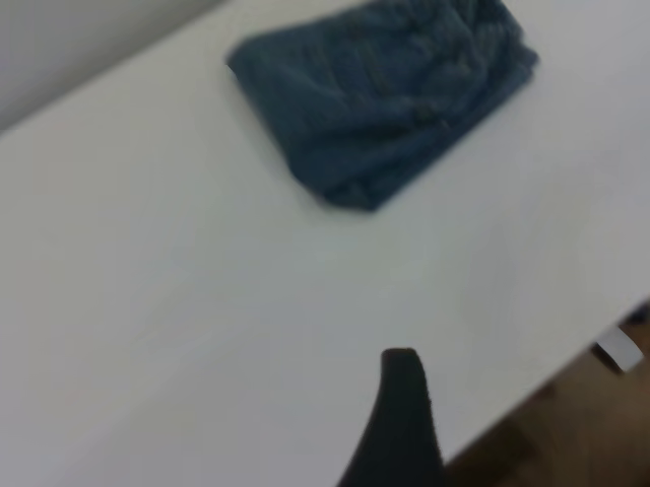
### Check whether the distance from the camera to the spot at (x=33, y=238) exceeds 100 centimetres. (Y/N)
N

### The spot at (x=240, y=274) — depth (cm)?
58.8 centimetres

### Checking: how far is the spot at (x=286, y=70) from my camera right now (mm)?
640 millimetres

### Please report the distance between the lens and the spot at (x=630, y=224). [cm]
59.2 centimetres

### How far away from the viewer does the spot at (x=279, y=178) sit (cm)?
64.4 centimetres

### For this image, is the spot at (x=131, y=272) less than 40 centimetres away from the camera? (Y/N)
N

